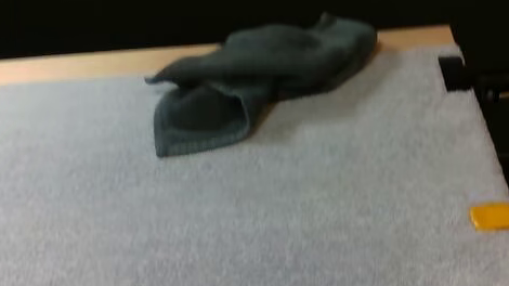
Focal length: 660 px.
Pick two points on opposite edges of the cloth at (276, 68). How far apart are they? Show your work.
True size ~ 26.7 cm
Edge pixels: (154, 126), (367, 25)
Size in the image = sqrt((367 - 154)**2 + (126 - 25)**2) = 236 px
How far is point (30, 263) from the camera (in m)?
0.571
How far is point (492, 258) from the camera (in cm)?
52.8
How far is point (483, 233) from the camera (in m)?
0.549
